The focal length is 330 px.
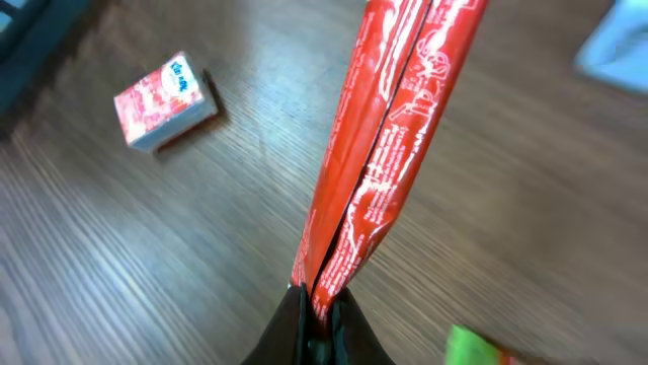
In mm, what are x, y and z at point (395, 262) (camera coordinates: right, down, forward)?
(50, 54, 221)

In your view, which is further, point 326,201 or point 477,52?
point 477,52

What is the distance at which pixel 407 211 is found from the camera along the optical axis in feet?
0.738

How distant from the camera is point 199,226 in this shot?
26.1cm

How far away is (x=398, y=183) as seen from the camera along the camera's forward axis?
2.97 inches

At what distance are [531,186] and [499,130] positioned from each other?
0.136 feet

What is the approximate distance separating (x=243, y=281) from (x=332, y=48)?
19.4 cm

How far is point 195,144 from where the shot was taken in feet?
0.908

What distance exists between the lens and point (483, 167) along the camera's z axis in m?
0.218

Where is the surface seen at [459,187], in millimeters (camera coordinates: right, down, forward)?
(93, 4, 220)

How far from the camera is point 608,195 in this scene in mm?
198

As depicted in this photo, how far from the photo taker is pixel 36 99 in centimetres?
33.5

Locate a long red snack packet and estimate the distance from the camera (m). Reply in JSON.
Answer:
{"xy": [385, 152], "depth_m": 0.074}

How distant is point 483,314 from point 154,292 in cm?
24.1

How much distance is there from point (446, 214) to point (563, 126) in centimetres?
9.4

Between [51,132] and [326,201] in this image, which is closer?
[326,201]

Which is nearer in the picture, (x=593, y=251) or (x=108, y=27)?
(x=593, y=251)

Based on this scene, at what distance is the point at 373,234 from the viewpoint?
7.9 centimetres
